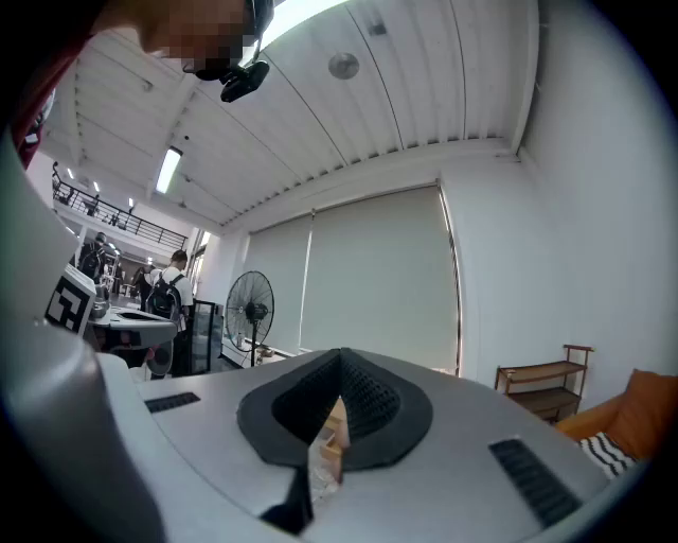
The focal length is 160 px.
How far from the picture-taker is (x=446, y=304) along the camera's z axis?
1307mm

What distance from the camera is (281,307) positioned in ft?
7.286

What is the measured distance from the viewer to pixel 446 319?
1.275 meters

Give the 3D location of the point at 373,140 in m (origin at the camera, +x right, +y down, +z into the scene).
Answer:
(0.365, -1.503, 1.536)

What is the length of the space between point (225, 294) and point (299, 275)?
6.152 feet

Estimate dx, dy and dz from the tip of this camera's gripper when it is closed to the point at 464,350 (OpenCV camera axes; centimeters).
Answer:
(102.5, 61.6, 94.3)

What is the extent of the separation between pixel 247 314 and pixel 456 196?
2.356m

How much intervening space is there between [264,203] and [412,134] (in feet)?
8.682

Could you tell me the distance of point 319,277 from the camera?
6.667ft

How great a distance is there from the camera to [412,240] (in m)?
1.609

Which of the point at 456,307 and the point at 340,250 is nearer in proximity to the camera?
the point at 456,307

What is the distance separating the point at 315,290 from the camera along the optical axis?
2.011 metres

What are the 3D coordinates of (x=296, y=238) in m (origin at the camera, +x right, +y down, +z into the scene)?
(-0.726, -0.505, 2.443)

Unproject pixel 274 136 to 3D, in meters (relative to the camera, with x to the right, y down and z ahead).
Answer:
(-0.784, -1.565, 1.461)

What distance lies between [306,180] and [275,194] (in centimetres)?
68.9

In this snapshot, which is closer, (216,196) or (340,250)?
(340,250)

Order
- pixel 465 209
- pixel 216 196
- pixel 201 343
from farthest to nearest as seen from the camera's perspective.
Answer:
pixel 216 196 > pixel 201 343 > pixel 465 209

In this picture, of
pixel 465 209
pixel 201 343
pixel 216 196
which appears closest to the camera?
pixel 465 209

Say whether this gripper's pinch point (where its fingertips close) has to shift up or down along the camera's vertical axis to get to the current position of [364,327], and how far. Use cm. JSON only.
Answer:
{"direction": "down", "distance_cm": 54.5}

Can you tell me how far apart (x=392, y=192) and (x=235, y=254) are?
310.1cm

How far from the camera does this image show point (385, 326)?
151.5 cm

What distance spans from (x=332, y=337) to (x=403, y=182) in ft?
6.685

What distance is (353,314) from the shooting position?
169.5cm

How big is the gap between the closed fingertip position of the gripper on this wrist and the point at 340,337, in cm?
173.3

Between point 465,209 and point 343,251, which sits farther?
point 343,251

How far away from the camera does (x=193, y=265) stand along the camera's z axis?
195.84 inches

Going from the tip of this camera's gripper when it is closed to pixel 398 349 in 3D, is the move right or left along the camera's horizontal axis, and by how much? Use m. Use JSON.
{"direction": "right", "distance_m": 0.553}
